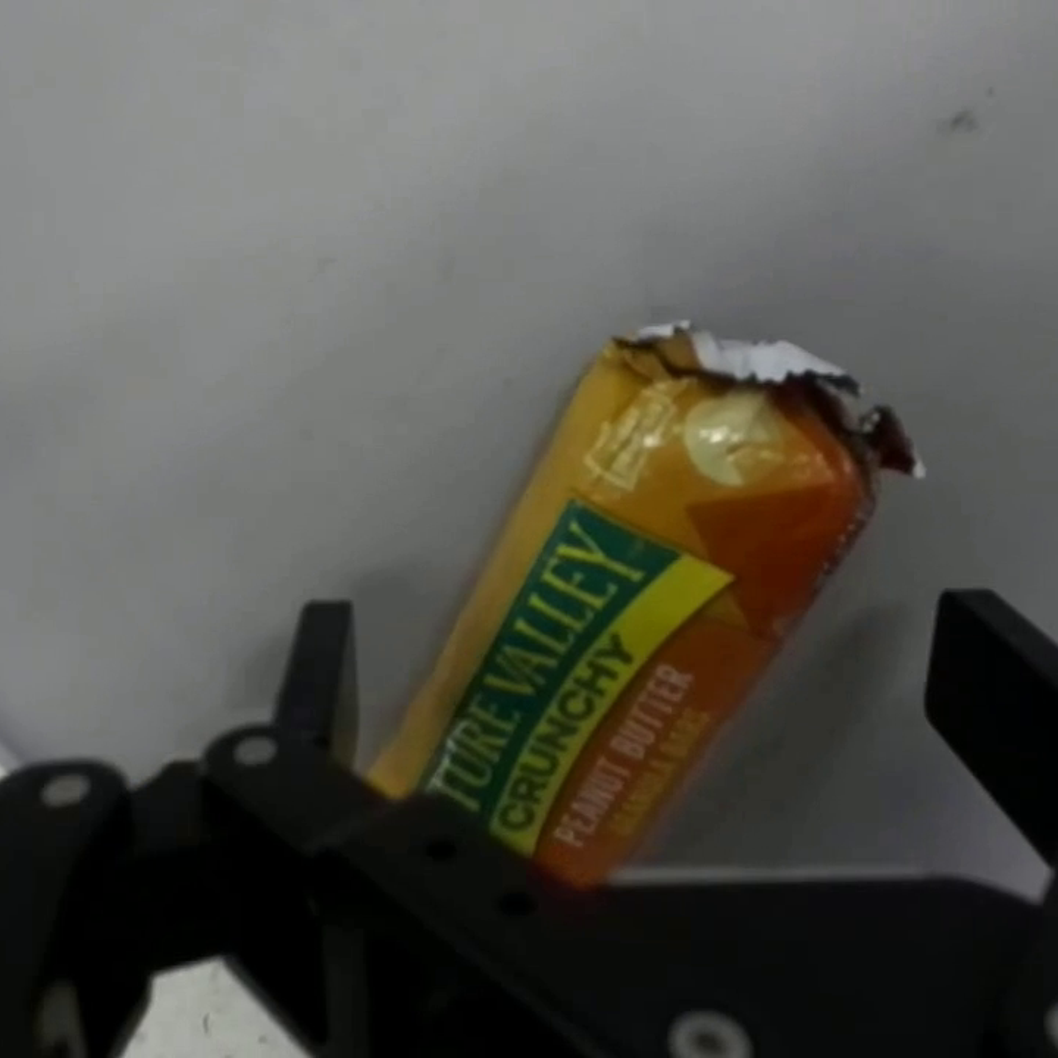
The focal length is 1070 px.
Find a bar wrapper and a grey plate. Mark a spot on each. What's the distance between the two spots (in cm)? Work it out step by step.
Bar wrapper: pixel (697, 504), depth ≈ 14.0 cm
Grey plate: pixel (187, 266), depth ≈ 15.9 cm
Difference across the image ≈ 7.9 cm
Depth difference = 15.9 − 14.0 = 1.9 cm
Distance = √(difference across the image² + depth difference²) = √(7.9² + 1.9²) = 8.1 cm
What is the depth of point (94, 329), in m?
0.162
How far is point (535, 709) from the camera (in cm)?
15.2
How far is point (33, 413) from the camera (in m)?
0.167
